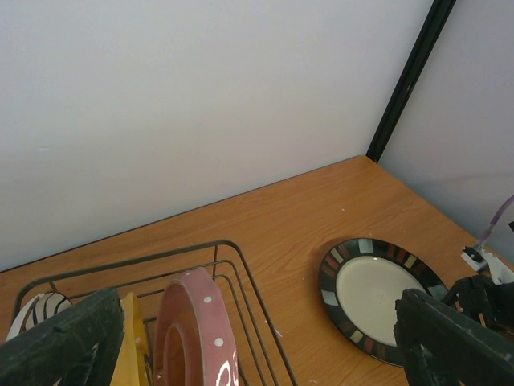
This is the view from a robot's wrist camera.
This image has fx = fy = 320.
Would you be wrong to say the orange-yellow scalloped plate near (132, 346) is in neither the centre nor the right of the picture?
(A) yes
(B) no
(B)
Trimming one side off the image so that the part of the striped plate near (36, 310) is cut out, which side goes, the right or left?
(A) left
(B) right
(A)
To slide the orange-yellow scalloped plate near (132, 346) to the horizontal centre of the photo, which way should it move, left or right?
(A) right
(B) left
(A)
